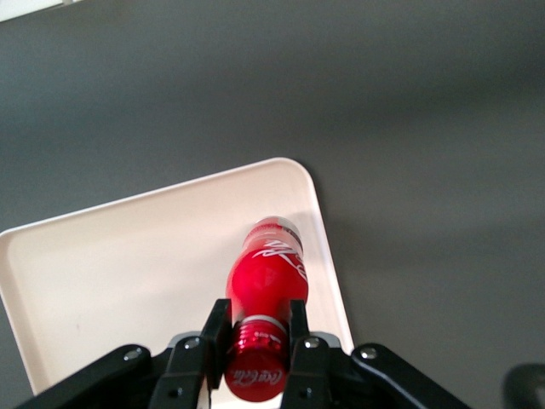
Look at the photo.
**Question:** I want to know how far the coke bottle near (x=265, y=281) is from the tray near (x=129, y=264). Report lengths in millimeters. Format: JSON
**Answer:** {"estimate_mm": 244}

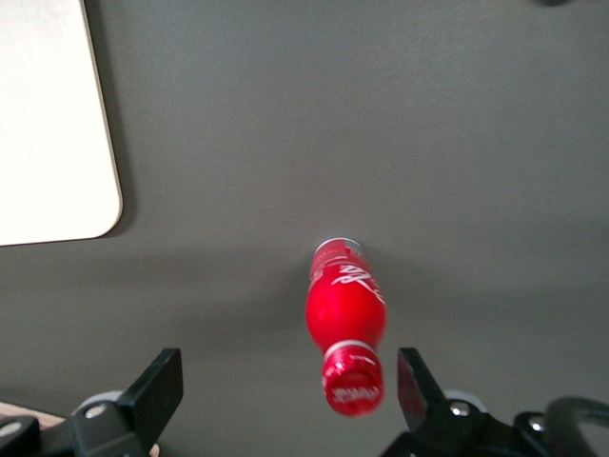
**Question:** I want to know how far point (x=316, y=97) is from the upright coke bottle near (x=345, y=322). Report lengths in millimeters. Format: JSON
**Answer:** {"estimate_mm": 194}

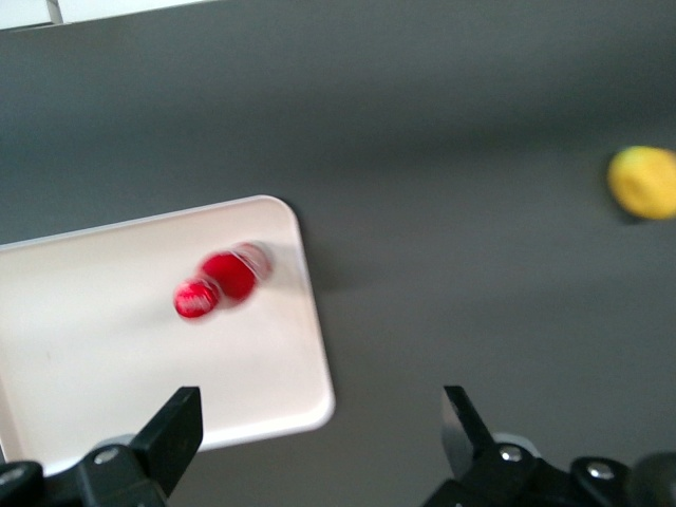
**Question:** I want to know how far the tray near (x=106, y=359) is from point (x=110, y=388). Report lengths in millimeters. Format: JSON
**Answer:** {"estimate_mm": 33}

